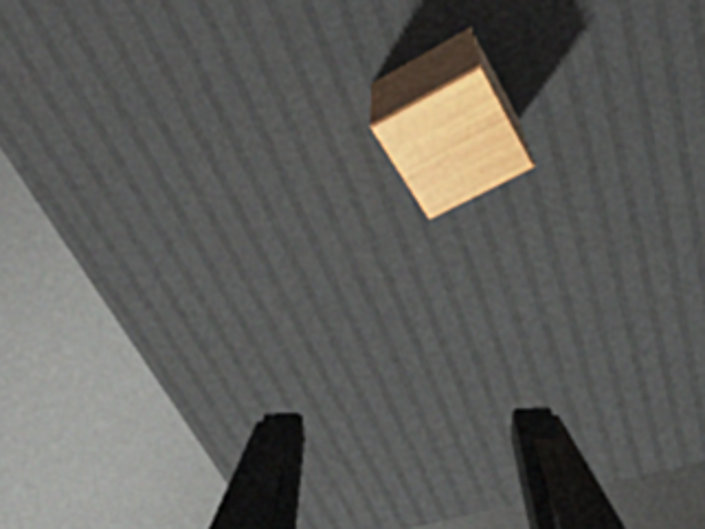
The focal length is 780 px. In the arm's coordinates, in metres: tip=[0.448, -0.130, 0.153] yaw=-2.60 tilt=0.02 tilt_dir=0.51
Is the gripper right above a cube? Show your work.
Cube: pixel (449, 126)
Spot straight below the gripper: (399, 164)
Offset right in the picture ~ 0.013 m
Offset up in the picture ~ 0.026 m
Picture right, in the arm's axes = (cos(yaw), sin(yaw)) = (cos(-2.60), sin(-2.60)) = (-0.857, -0.516)
Picture up, in the arm's axes = (-sin(yaw), cos(yaw)) = (0.516, -0.857)
Move = offset right * picture right + offset up * picture up = 0.013 * (-0.857, -0.516) + 0.026 * (0.516, -0.857) = (0.002, -0.029) m
Goal = tip + move = (0.448, -0.130) + (0.002, -0.029) = (0.450, -0.159) m
Length of the move = sqrt(0.002**2 + (-0.029)**2) = 0.029 m
Lined up (within 0.02 m)? 0.029 >= 0.02, so no
